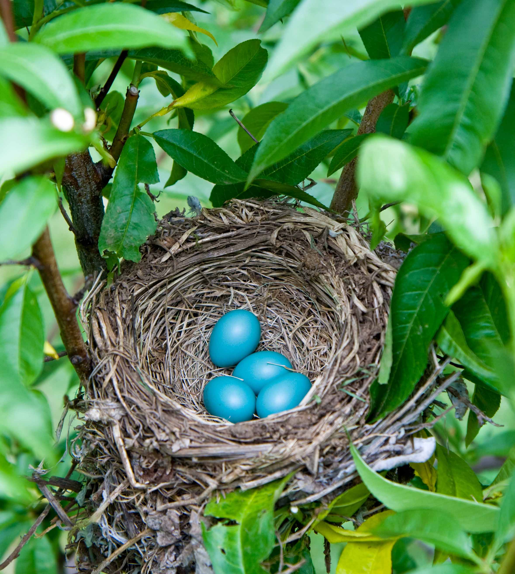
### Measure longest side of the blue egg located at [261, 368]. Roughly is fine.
Approximately 33 mm.

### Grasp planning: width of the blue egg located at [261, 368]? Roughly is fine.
Approximately 19 mm.

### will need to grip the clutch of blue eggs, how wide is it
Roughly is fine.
Approximately 51 mm.

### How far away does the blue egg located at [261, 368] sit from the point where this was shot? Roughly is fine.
Approximately 434 mm.

